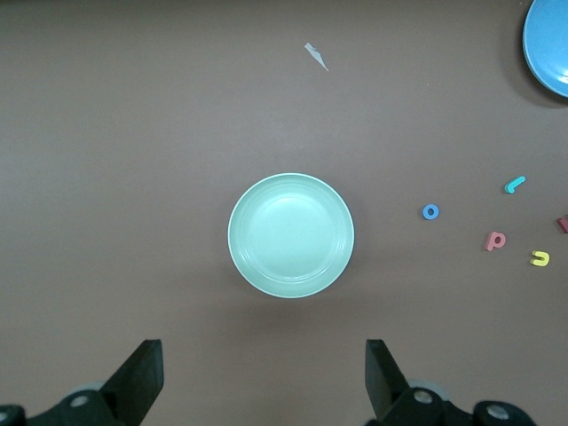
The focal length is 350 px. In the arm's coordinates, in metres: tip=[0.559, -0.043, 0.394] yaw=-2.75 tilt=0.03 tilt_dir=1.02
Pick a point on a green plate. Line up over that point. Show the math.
Green plate: at (290, 224)
Going straight down, the gripper lands at: (287, 229)
Gap right in the picture ≈ 0.006 m
Gap up in the picture ≈ 0.008 m
Picture right, in the arm's axes = (cos(yaw), sin(yaw)) = (cos(-2.75), sin(-2.75)) = (-0.924, -0.382)
Picture up, in the arm's axes = (-sin(yaw), cos(yaw)) = (0.382, -0.924)
Move = gap right × picture right + gap up × picture up = 0.006 × (-0.924, -0.382) + 0.008 × (0.382, -0.924) = (-0.002, -0.010) m
New position = tip + move = (0.559, -0.043) + (-0.002, -0.010) = (0.557, -0.053) m
Length of the move = √((-0.002)² + (-0.010)²) = 0.010 m
Lined up before moving (within 0.02 m)? 0.010 < 0.02, so yes
